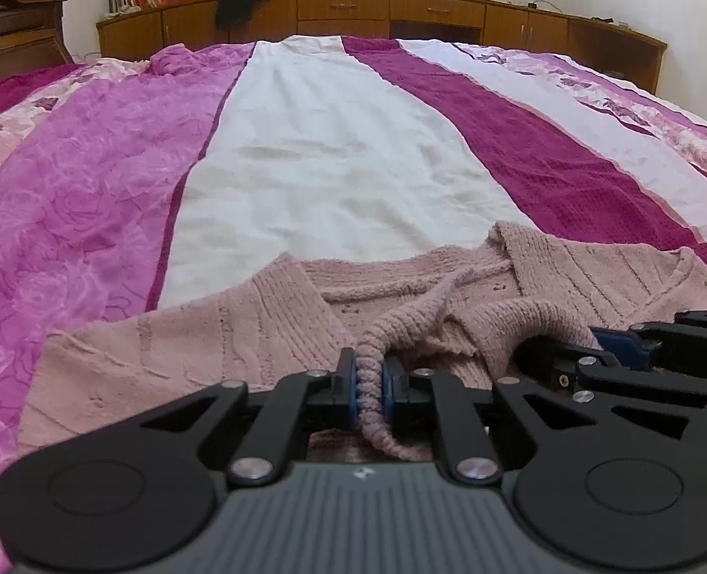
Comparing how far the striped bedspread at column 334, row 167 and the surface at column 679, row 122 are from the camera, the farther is the surface at column 679, row 122.
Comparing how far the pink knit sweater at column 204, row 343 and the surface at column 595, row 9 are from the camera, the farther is the surface at column 595, row 9.
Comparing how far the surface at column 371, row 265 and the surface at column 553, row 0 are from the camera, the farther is the surface at column 553, row 0.
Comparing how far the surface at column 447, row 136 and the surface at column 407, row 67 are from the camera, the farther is the surface at column 407, row 67.
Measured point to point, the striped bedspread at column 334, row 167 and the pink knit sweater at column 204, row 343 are 8.3 in apart.
